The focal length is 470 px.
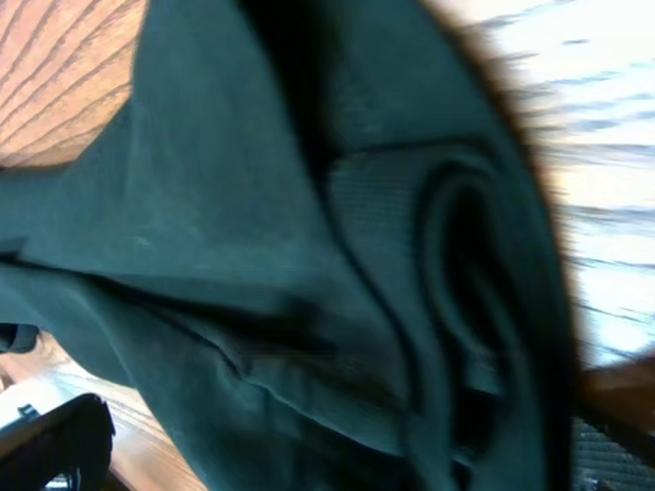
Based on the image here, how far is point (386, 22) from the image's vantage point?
0.282 feet

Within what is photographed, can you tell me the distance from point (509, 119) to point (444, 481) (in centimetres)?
8.0

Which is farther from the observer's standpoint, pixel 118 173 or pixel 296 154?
pixel 118 173

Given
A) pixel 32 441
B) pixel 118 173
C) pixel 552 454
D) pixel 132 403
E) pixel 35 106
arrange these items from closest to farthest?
1. pixel 32 441
2. pixel 552 454
3. pixel 118 173
4. pixel 35 106
5. pixel 132 403

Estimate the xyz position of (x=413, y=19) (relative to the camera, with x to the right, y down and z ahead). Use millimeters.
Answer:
(15, -40, 82)

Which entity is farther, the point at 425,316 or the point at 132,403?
the point at 132,403

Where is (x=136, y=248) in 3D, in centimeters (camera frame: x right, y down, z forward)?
(-6.5, 0.1, 16.0)

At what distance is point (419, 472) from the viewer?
0.366 ft

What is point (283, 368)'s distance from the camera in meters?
0.125

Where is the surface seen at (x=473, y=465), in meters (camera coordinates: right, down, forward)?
(0.032, 0.048, 0.101)

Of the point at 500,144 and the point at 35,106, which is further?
the point at 35,106

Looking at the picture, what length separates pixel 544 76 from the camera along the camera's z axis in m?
0.072

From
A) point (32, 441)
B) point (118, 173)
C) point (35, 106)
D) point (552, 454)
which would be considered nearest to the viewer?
point (32, 441)

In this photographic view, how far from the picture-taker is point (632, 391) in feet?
0.276

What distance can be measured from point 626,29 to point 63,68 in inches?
7.36

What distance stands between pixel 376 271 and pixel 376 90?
37mm

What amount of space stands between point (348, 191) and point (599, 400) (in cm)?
6.4

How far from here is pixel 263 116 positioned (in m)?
0.105

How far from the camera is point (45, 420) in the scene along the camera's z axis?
0.077m

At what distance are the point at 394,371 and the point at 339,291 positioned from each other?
0.022m

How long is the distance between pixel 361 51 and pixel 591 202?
0.050 metres

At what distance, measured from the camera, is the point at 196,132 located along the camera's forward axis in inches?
4.69

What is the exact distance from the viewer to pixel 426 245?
91 millimetres
